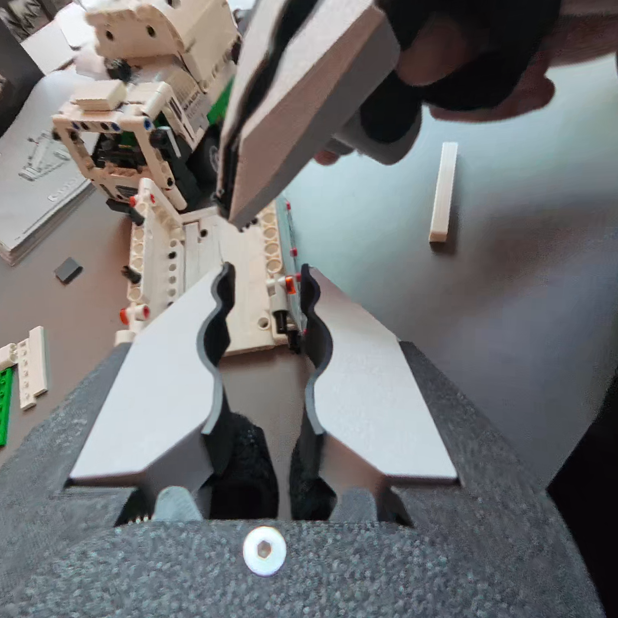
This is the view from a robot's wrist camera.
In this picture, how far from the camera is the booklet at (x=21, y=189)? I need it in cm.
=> Roughly 28.0 cm.
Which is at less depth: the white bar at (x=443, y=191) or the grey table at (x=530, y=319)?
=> The grey table.
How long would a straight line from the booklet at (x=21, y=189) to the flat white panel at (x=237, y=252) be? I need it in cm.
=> It comes to 24.3 cm.
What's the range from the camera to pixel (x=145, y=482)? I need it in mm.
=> I'd say 60 mm.
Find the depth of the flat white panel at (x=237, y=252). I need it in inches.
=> It's 7.6 in away.
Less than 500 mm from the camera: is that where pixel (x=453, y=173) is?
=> Yes.
